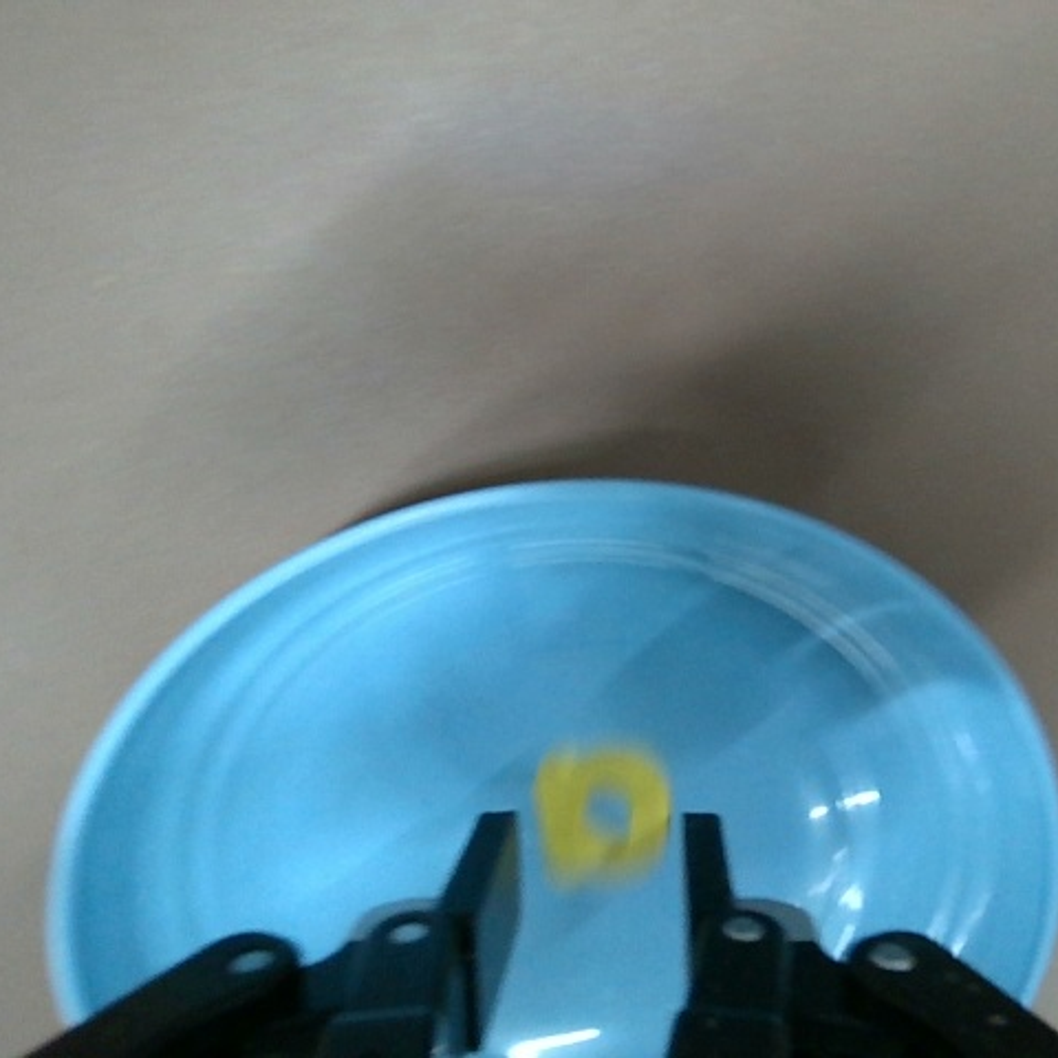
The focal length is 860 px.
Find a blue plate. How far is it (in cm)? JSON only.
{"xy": [294, 776], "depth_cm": 16.9}
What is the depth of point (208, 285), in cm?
15.0
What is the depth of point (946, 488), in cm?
17.6
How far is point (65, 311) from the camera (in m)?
0.149
